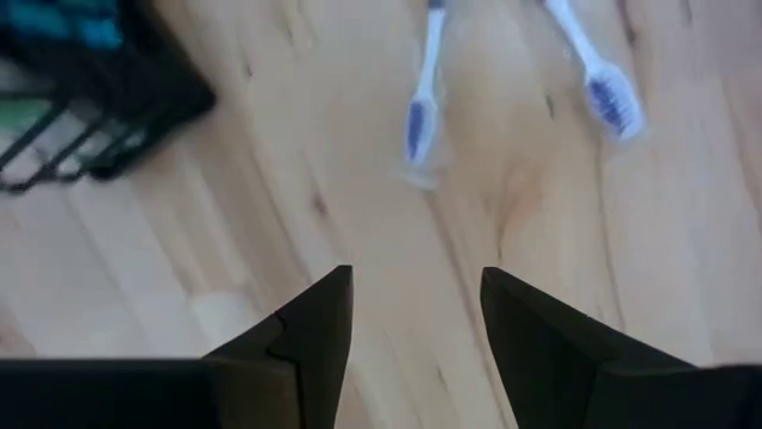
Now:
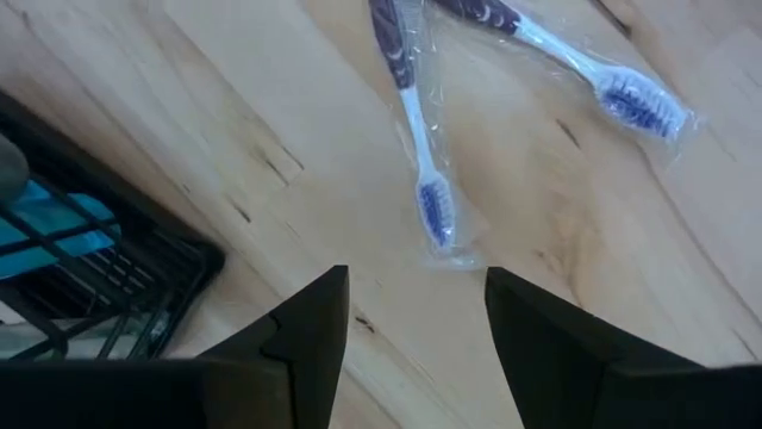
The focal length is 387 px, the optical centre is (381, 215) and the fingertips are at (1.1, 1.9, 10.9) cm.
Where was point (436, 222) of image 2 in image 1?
[415, 136]
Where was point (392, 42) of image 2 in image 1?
out of view
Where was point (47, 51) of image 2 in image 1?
out of view
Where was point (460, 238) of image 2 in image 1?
[428, 160]
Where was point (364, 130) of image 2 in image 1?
[385, 33]
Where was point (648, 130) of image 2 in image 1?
[610, 125]
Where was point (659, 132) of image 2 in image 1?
[616, 130]
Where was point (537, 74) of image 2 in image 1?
[547, 44]
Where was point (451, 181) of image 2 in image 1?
[440, 109]
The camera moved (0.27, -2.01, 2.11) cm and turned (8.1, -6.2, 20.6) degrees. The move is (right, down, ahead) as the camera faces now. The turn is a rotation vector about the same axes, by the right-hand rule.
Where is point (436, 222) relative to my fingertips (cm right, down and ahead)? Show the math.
In image 1: (415, 136)
Lens distortion: small
Corrected for the turn = (415, 136) rotated by (-8.1, 6.2, -20.6) degrees = (436, 176)
Parallax in y = 176 - 222 = -46 px
Pixels from centre = 176 - 215 = -39 px
Depth = (focal length × move down - pixels from centre × move ahead) / parallax = (387 × (-2.01) - (-39) × 2.11) / (-46) = (-777.87 - (-82.29)) / (-46) = -695.58 / (-46) = 15.1 cm
Right of the camera = (x - centre x) × depth / focal length = (436 - 381) × 15.1 / 387 = 2.1 cm
Down from the camera = (y - centre y) × depth / focal length = (222 - 215) × 15.1 / 387 = 0.3 cm
From the fingertips = (right, down, depth) - fingertips = (2.1, 0.3, 15.1) - (1.1, 1.9, 10.9) = (1.0, -1.6, 4.2) cm
Would closing now pinch that exact spot? no
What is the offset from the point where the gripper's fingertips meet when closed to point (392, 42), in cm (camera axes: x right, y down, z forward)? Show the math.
In image 1: out of view, so can't triangulate
Depth by eye ≈ 15.0 cm
Right of the camera = (x - centre x) × depth / focal length = (392 - 381) × 15.0 / 387 = 0.4 cm
Down from the camera = (y - centre y) × depth / focal length = (42 - 215) × 15.0 / 387 = -6.7 cm
From the fingertips = (right, down, depth) - fingertips = (0.4, -6.7, 15.0) - (1.1, 1.9, 10.9) = (-0.7, -8.6, 4.1) cm
Would closing now pinch that exact spot? no
